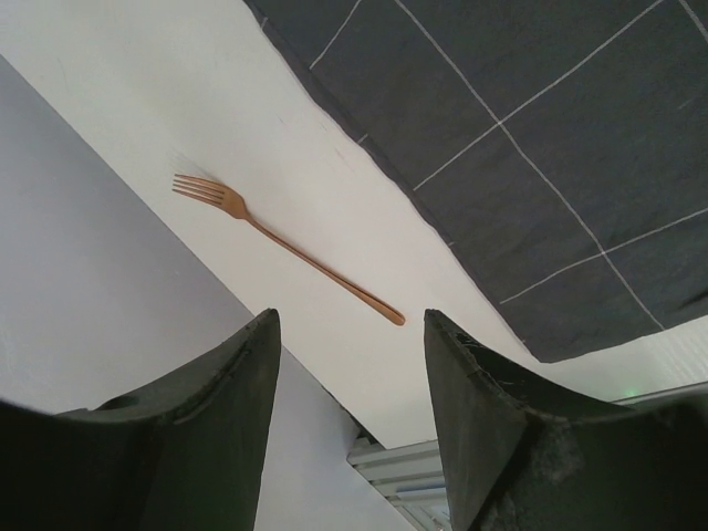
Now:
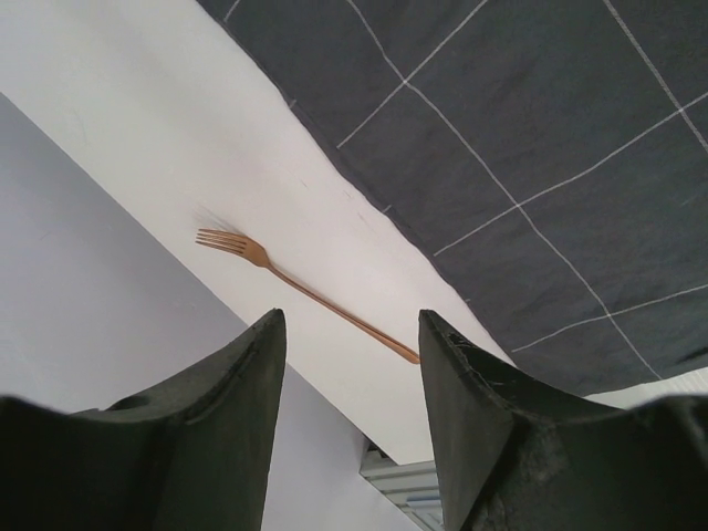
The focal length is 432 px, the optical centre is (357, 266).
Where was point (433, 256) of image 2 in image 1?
[412, 191]
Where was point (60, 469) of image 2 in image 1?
on the gripper
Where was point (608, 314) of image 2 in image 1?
[603, 252]
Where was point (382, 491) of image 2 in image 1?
[370, 482]
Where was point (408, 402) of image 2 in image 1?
[394, 372]
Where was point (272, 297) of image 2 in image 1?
[255, 255]
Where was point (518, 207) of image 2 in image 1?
[500, 125]
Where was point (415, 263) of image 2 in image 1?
[395, 204]
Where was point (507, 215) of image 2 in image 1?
[488, 135]
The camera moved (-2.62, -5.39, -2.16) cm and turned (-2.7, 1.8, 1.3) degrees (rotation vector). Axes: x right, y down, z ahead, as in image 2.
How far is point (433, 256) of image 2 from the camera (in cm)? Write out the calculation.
Same point in image 1: (412, 191)
Lens distortion: small
With the camera's turn undone = (412, 191) rotated by (2.7, -1.8, -1.3) degrees = (397, 169)
Parallax in y = 169 - 256 = -87 px
Pixels from centre = 169 - 266 = -97 px
Depth = (focal length * move down - pixels from centre * move ahead) / parallax = (432 * (-5.39) - (-97) * (-2.16)) / (-87) = (-2328.48 - 209.52) / (-87) = -2538 / (-87) = 29.2 cm
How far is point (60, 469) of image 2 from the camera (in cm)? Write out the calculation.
Same point in image 1: it moves with the camera, so can't triangulate
Depth by eye ~ 4.1 cm
